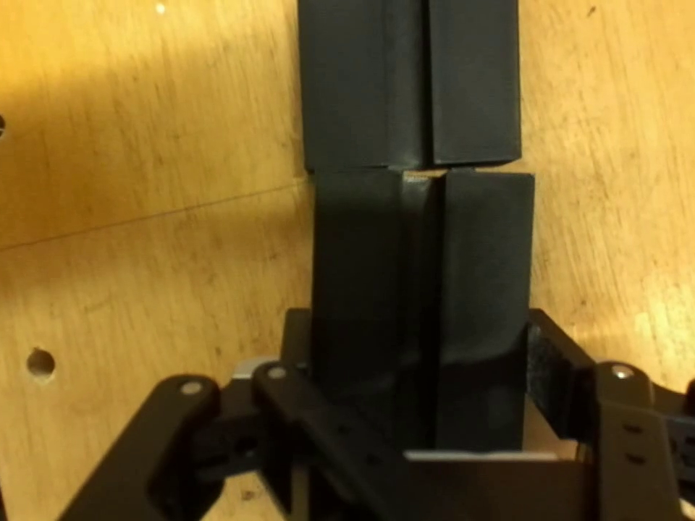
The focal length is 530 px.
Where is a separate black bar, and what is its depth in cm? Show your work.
Pixel: (490, 197)
Edges: (442, 309), (527, 312)
Apparent size = √((527 - 442)² + (312 - 309)²) = 85 px
Real size ≈ 2.4 cm
Distance = focal length × real size / apparent size = 530 × 2.4 / 85 = 15.0 cm
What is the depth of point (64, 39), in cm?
17.4
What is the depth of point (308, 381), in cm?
11.6
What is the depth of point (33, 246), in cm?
17.7
